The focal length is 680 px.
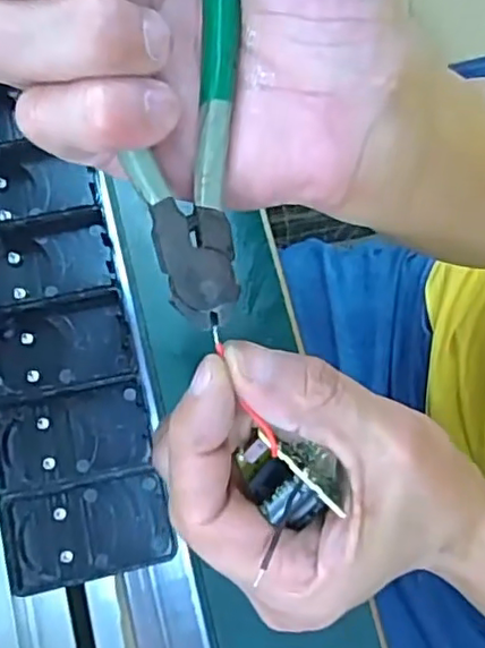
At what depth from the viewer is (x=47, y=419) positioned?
330 mm

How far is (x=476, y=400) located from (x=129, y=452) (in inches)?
9.95

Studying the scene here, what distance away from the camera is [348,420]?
21.0cm

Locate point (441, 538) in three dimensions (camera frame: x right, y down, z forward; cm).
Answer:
(6.8, 7.3, 23.3)

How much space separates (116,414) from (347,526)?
0.478 feet

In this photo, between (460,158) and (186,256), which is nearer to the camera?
(186,256)

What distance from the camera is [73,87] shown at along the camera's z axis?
0.546ft

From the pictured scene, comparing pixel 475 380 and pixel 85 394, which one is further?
pixel 475 380

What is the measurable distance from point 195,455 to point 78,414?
0.14 m

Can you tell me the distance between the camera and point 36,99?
0.17 metres

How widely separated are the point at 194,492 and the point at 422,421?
0.08 m

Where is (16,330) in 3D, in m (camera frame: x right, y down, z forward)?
(-0.112, 0.003, 0.338)

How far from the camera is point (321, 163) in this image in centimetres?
19.9

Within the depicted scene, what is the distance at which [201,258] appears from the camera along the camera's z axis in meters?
0.19

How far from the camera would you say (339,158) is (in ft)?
0.65

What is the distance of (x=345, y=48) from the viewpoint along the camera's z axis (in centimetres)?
18.5

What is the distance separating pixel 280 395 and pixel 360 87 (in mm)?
91

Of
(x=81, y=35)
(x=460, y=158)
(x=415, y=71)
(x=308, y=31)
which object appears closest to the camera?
(x=81, y=35)

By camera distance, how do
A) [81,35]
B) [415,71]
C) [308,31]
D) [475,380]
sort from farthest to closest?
[475,380]
[415,71]
[308,31]
[81,35]

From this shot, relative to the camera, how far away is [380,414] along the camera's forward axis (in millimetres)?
213

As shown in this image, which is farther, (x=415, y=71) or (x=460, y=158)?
(x=460, y=158)

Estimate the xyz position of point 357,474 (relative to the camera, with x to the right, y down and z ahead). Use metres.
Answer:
(0.036, 0.047, 0.215)

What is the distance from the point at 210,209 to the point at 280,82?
4.0 centimetres
